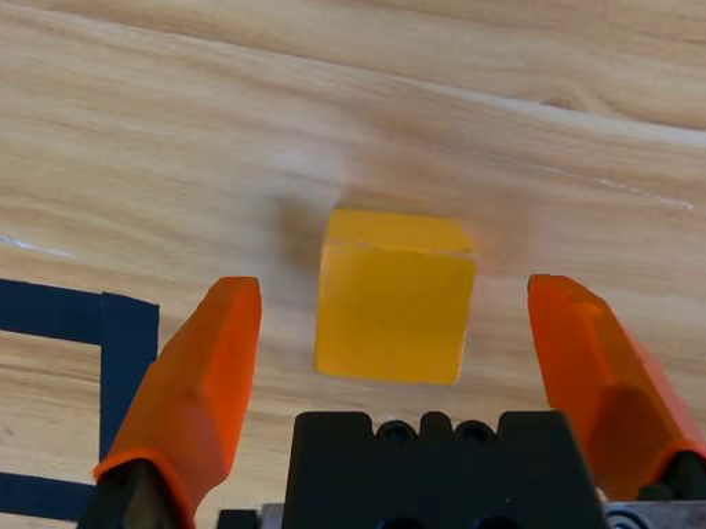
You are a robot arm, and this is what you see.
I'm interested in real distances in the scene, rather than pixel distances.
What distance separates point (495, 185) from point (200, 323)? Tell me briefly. 4.0 inches or so.
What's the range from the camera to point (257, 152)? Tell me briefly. Depth: 6.7 inches.
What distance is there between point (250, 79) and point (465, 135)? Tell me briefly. Approximately 2.7 inches.
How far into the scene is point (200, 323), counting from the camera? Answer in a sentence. The camera is 4.8 inches from point (200, 323).
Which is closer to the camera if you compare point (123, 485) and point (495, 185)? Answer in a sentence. Point (123, 485) is the nearer one.
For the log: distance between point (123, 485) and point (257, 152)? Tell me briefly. Close to 4.4 inches.
